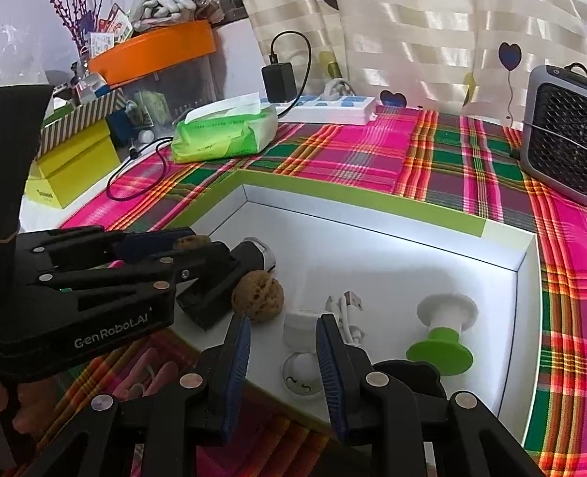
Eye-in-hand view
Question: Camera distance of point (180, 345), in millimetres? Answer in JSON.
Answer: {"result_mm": 153}

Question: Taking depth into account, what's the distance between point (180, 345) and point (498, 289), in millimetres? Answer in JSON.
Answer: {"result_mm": 199}

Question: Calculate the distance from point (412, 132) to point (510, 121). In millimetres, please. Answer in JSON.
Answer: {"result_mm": 198}

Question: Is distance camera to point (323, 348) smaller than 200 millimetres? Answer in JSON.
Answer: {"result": true}

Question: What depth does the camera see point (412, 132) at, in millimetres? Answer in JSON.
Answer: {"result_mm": 364}

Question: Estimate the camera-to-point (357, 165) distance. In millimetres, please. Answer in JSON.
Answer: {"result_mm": 306}

